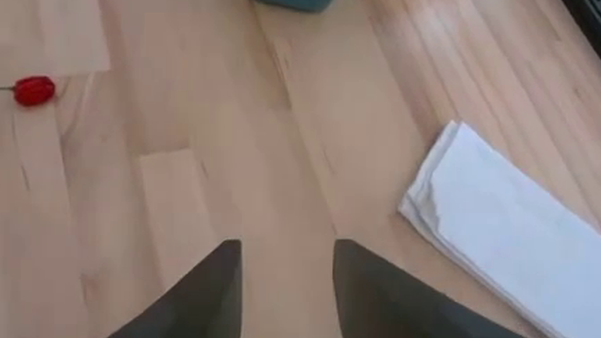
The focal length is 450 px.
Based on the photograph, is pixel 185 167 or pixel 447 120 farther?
pixel 447 120

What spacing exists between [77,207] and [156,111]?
9.6 cm

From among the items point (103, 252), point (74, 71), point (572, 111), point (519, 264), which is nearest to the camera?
point (103, 252)

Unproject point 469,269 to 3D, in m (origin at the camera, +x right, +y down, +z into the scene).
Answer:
(0.130, 0.078, 0.365)

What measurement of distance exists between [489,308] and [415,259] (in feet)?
0.223

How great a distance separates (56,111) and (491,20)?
0.452 metres

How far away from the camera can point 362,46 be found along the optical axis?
44.2cm

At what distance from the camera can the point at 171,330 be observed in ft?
0.201

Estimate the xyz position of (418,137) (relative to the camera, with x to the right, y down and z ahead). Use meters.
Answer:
(0.102, -0.028, 0.414)

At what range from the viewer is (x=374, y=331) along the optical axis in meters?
0.082

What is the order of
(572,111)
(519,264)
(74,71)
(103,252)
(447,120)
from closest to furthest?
(103,252) < (74,71) < (519,264) < (447,120) < (572,111)

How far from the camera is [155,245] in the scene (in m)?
0.301

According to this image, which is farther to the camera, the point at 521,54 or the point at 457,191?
the point at 521,54

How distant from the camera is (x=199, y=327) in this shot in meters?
0.063

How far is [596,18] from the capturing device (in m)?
0.546

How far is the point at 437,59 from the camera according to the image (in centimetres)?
46.6

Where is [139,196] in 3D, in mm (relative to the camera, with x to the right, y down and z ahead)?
(-115, 20, 312)

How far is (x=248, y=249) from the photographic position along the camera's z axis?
32.2 centimetres

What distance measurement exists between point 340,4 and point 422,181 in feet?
0.649

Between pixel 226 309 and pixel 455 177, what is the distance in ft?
1.142

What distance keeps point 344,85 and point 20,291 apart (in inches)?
11.86

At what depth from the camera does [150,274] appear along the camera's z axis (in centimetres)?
29.3

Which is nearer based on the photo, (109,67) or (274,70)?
(109,67)
